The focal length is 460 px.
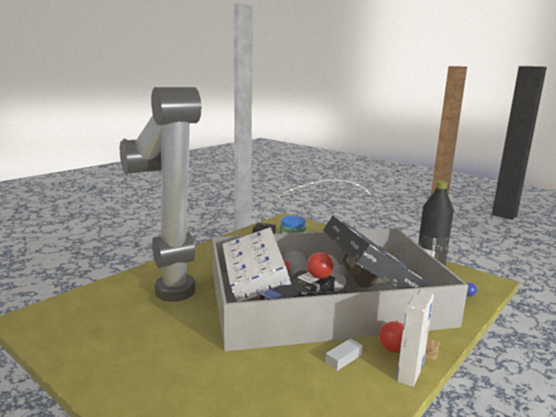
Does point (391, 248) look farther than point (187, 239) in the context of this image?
Yes

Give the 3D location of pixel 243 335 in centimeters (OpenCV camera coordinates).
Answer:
(-7.8, 29.0, 105.7)

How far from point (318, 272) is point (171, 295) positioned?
0.40m

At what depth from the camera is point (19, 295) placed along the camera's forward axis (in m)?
2.55

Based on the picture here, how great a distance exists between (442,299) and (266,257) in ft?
1.50

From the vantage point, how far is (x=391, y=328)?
105.2 cm

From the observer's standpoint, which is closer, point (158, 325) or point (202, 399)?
point (202, 399)

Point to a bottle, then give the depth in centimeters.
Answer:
[437,223], 132.4 centimeters

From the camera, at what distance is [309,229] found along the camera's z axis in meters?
1.81

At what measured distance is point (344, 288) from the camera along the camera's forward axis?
135.3 cm

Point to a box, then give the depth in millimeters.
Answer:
(372, 256), 1105 millimeters

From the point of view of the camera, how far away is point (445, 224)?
1.32 meters

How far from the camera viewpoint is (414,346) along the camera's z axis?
93.1 centimetres

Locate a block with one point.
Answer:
[431,349]

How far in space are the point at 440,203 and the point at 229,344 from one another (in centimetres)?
70.7

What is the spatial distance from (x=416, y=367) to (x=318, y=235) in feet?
1.92

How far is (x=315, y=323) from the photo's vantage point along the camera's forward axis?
42.74 inches

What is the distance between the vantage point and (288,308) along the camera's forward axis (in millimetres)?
1057

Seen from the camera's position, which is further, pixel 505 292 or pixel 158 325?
pixel 505 292

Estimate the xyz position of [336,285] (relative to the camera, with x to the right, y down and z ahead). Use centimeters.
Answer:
(16.4, 21.8, 130.3)
